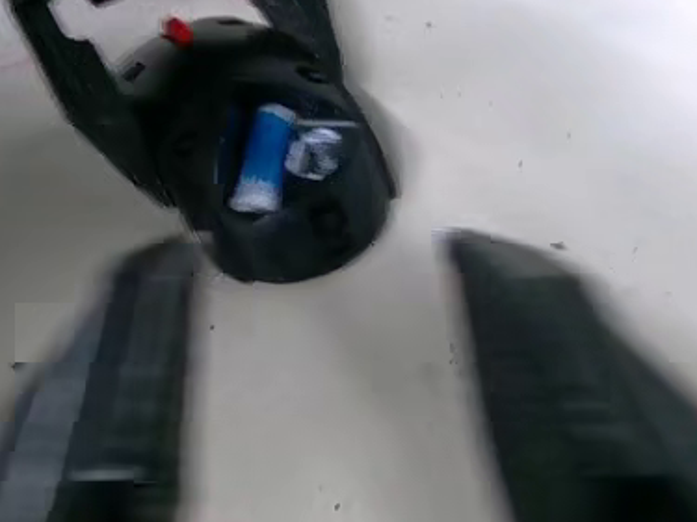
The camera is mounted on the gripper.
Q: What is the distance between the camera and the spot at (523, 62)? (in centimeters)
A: The spot at (523, 62) sits about 22.4 centimeters away.
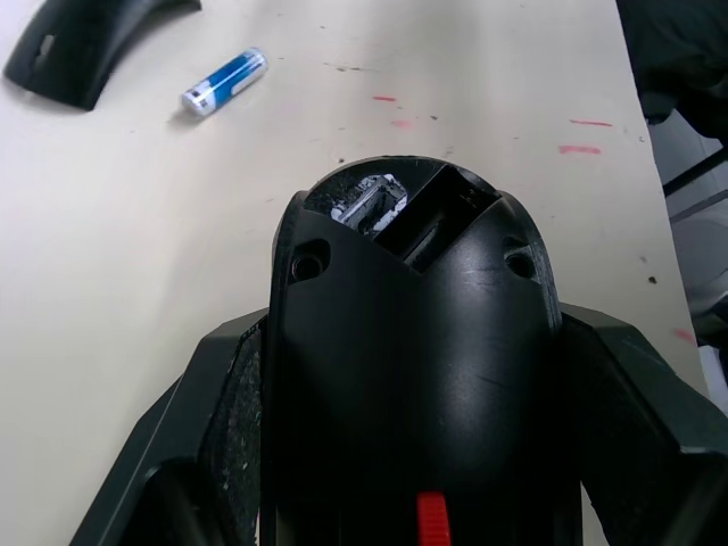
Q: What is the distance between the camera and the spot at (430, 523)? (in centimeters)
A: The spot at (430, 523) sits about 6.8 centimeters away.
